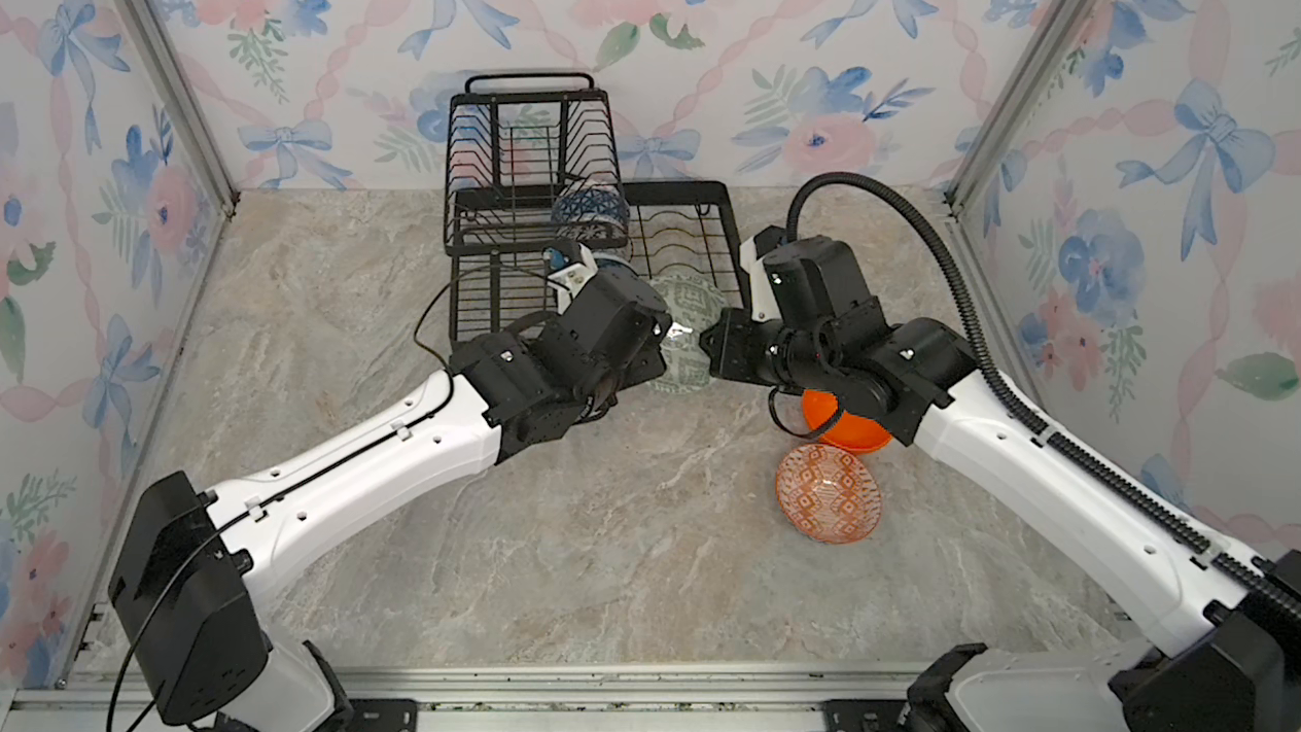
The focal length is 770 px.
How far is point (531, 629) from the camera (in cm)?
82.6
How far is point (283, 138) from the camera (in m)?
1.186
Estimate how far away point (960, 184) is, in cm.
122.4
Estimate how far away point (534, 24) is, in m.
1.033
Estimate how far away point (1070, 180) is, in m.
1.011
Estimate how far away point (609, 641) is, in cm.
81.7
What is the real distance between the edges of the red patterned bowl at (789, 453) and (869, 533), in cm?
11.8
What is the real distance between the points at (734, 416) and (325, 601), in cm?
53.2
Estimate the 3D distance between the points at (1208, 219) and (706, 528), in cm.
61.8
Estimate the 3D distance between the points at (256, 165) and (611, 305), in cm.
86.2
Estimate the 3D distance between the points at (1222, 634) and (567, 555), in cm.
59.4
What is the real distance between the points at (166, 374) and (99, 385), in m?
0.152
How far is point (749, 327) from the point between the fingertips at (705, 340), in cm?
10.3
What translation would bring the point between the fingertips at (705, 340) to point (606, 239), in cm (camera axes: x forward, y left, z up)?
4.7, 9.9, 10.7
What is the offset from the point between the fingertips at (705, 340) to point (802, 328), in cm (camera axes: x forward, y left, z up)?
-19.0, -3.8, 2.5
